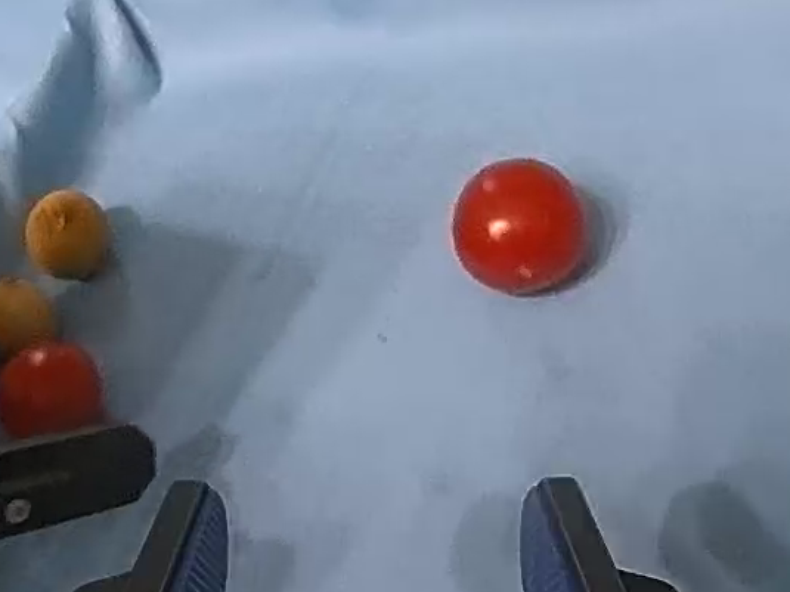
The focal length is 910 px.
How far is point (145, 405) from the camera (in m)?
0.229
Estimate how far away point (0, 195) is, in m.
0.268
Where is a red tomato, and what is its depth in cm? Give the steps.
Position in the image: (520, 232)
Endpoints: (452, 227), (586, 227)
Span in the image = 586 - 452 = 134 px
Actual span ~ 3.0 cm
Depth = focal length * actual span / span in the image = 910 * 3.0 / 134 = 20.4 cm
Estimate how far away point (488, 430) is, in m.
0.193
